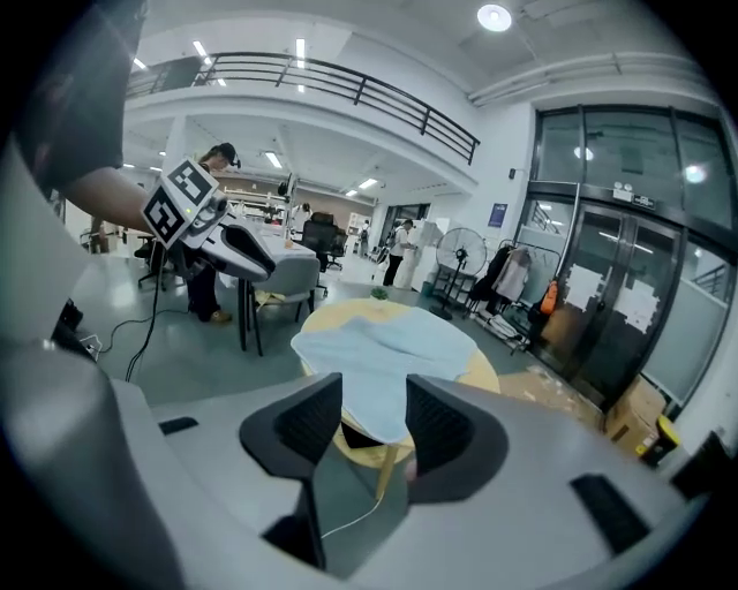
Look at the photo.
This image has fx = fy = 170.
The surface at [346, 199] and the surface at [223, 292]: which is further from the camera?
The surface at [346, 199]
Is the surface at [391, 406] nearer to the camera than the surface at [488, 210], or the other way round?
The surface at [391, 406]
Length of the straight line joining the surface at [391, 406] and the surface at [346, 199]? Write numbers in words.
Five hundred ninety-three centimetres
I'd like to know the distance between the surface at [223, 292] and the surface at [459, 258]. Write numbers in words.
Three hundred twenty-one centimetres
How far into the scene is the surface at [459, 258], counting from the camera? Write numbers in words.
Two hundred forty-nine centimetres
